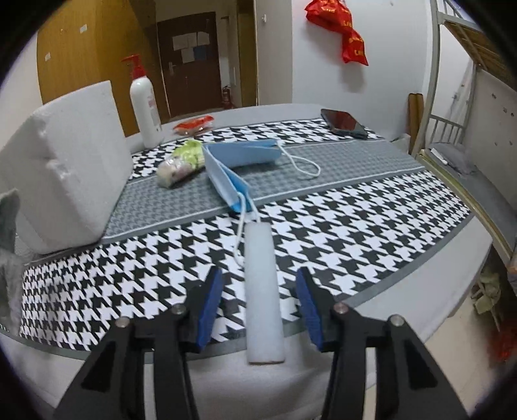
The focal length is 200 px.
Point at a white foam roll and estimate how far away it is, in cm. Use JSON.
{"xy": [264, 330], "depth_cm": 10.9}
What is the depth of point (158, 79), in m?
2.328
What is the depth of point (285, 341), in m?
0.109
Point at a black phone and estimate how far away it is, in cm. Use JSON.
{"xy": [342, 123], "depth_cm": 35.6}
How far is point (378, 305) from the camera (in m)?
0.119
